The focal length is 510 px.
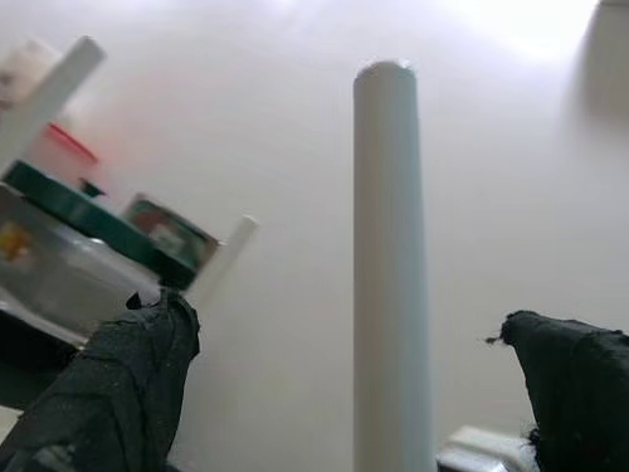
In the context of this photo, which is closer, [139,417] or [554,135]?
[139,417]

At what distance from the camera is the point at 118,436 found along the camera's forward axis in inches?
2.60

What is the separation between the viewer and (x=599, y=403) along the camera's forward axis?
0.072 meters

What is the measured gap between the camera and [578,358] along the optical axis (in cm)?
7.9

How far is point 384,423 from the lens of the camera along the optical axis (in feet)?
0.295

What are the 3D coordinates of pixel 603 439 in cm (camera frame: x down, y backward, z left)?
(2.9, -7.0, -4.1)

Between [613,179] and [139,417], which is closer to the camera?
[139,417]

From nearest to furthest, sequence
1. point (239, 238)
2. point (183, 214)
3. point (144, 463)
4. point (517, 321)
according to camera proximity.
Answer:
point (144, 463) < point (517, 321) < point (239, 238) < point (183, 214)

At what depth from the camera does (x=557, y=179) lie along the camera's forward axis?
88.4 centimetres

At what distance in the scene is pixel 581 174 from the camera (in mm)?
878

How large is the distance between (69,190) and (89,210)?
45 millimetres

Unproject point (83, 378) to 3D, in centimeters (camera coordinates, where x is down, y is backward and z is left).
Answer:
(1.9, -6.9, 3.1)

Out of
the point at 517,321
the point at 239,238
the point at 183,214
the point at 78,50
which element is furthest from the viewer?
the point at 183,214

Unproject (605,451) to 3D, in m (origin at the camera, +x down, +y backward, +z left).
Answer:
(0.030, -0.069, -0.041)

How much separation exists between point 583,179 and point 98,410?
3.131ft

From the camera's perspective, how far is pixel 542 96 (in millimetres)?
957

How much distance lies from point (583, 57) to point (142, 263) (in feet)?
2.984

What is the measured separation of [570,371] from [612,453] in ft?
0.047

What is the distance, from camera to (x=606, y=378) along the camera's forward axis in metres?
0.071

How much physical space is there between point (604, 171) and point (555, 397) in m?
0.921

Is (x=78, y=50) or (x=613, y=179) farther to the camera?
(x=613, y=179)

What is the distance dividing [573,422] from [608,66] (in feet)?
3.485

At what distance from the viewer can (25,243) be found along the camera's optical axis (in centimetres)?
83.8
